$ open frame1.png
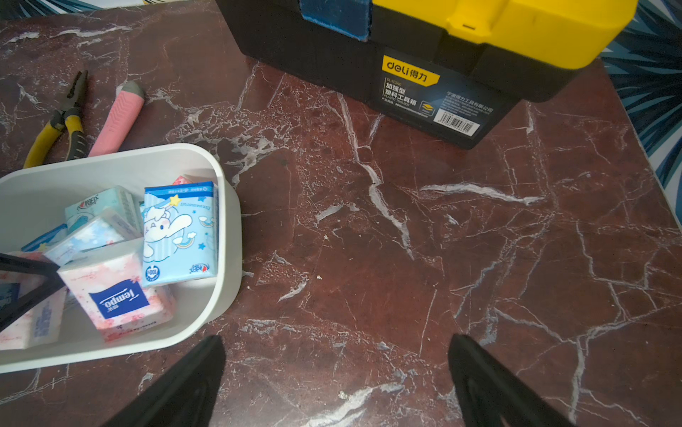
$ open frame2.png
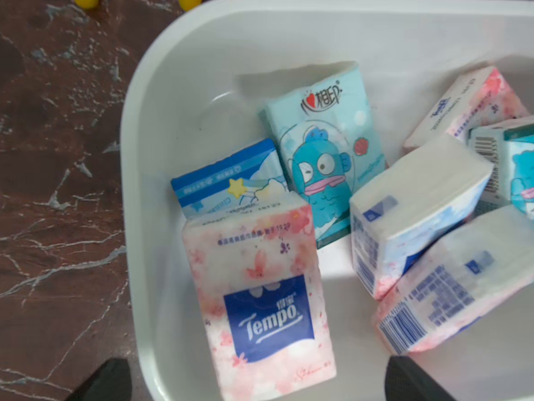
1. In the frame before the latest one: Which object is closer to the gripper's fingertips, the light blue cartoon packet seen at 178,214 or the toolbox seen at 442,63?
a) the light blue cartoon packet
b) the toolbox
a
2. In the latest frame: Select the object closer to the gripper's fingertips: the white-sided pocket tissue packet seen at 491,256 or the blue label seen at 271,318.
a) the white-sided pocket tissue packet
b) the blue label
b
